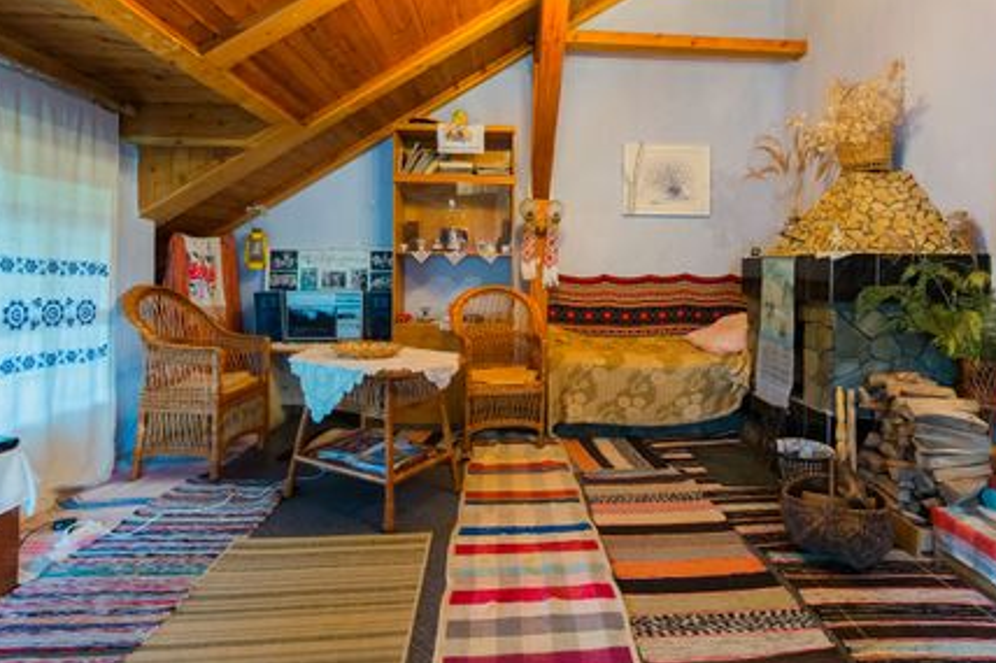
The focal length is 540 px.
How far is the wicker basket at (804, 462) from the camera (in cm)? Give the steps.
Endpoints: (774, 454), (834, 454)
Physical size ≈ 27.4 cm
Apparent size = 834 - 774 = 60 px
Depth = focal length · physical size / apparent size = 540 · 27.4 / 60 = 246.6 cm
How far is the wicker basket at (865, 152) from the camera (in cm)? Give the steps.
Endpoints: (835, 152), (895, 152)
Physical size ≈ 32.1 cm
Apparent size = 895 - 835 = 60 px
Depth = focal length · physical size / apparent size = 540 · 32.1 / 60 = 288.9 cm
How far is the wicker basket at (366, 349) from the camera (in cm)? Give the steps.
Endpoints: (332, 349), (400, 349)
Physical size ≈ 31.8 cm
Apparent size = 400 - 332 = 68 px
Depth = focal length · physical size / apparent size = 540 · 31.8 / 68 = 252.5 cm
